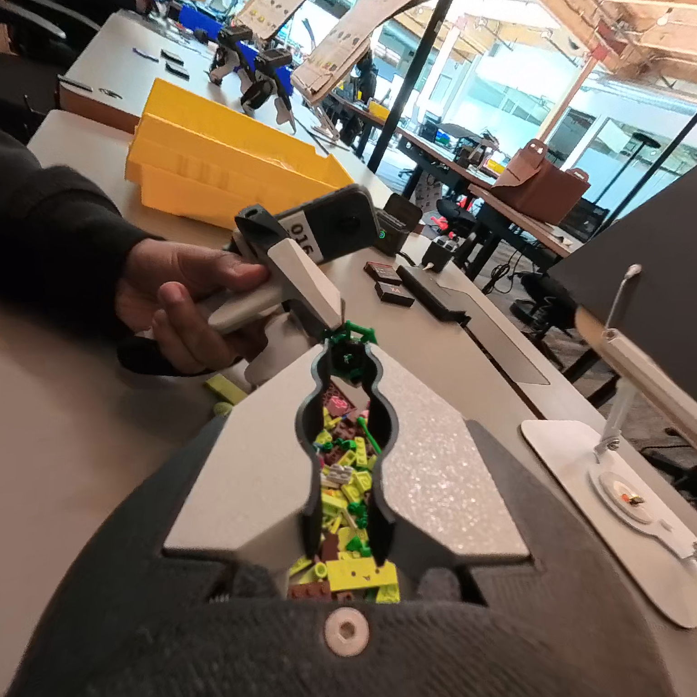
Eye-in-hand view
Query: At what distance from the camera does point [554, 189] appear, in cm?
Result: About 216.4 cm
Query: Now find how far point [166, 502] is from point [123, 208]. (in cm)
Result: About 48.1 cm
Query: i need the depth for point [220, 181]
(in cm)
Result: About 46.6 cm
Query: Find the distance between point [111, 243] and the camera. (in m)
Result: About 0.250 m
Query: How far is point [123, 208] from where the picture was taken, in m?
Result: About 0.447 m
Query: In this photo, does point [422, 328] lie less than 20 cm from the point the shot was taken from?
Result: No
